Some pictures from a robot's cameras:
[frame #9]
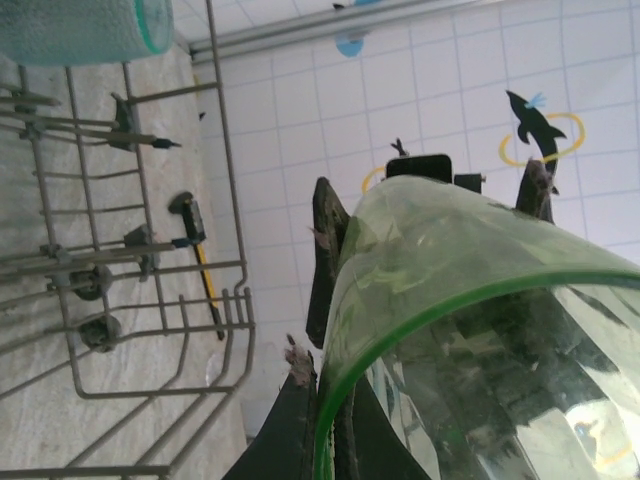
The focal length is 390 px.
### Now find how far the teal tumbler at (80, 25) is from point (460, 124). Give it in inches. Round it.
23

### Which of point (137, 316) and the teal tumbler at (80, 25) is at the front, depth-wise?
teal tumbler at (80, 25)

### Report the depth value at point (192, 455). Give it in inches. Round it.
19

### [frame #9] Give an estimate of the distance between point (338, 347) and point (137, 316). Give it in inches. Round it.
16

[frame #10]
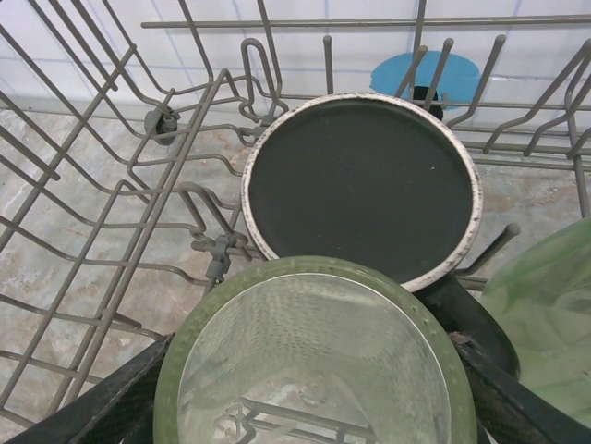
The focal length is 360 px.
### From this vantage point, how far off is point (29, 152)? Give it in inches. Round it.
9

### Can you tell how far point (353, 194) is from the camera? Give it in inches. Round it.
5

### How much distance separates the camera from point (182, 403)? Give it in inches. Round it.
3

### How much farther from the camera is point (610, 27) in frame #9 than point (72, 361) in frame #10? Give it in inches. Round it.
14

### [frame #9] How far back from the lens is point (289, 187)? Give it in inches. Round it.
28

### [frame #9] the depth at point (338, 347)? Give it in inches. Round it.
3

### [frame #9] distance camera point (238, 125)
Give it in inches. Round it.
29

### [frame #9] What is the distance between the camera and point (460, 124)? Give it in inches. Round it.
26

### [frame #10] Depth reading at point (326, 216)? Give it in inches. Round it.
5

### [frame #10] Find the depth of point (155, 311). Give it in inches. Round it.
10

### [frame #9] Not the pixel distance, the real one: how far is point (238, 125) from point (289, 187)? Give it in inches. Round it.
6

